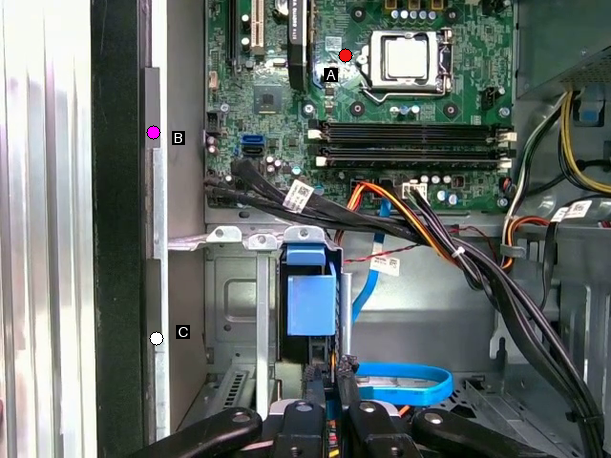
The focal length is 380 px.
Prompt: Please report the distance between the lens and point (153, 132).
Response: 0.15 m

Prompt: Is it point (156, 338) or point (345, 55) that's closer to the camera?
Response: Point (156, 338)

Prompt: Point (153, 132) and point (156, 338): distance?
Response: 0.08 m

